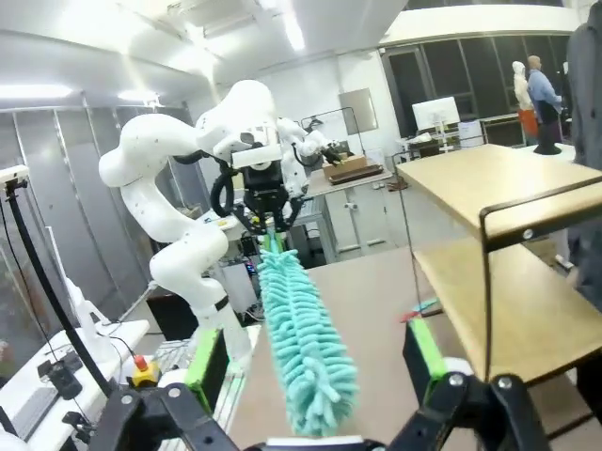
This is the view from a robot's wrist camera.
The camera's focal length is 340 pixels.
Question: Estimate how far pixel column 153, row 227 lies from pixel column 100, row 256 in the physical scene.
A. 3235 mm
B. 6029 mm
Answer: A

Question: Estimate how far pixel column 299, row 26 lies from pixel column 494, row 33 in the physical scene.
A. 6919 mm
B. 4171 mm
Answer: B

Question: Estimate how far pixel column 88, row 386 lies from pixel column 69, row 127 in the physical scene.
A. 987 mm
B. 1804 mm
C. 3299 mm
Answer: C

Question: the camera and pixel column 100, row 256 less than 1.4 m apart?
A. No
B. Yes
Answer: A

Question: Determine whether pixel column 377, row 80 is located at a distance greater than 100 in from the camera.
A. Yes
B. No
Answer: A

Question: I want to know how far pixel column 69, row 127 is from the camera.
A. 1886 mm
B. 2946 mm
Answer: B

